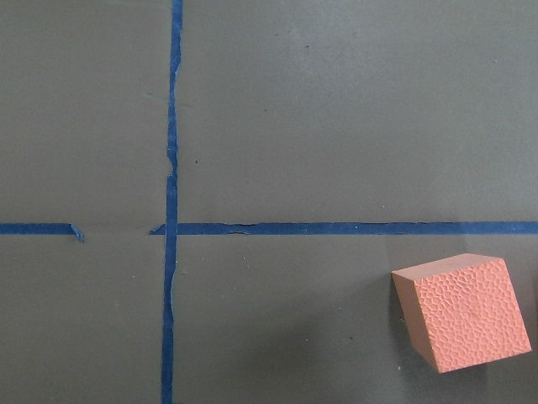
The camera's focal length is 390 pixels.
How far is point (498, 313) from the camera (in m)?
0.247
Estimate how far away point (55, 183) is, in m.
0.343
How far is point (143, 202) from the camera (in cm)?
33.5
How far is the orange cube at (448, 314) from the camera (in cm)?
26.9
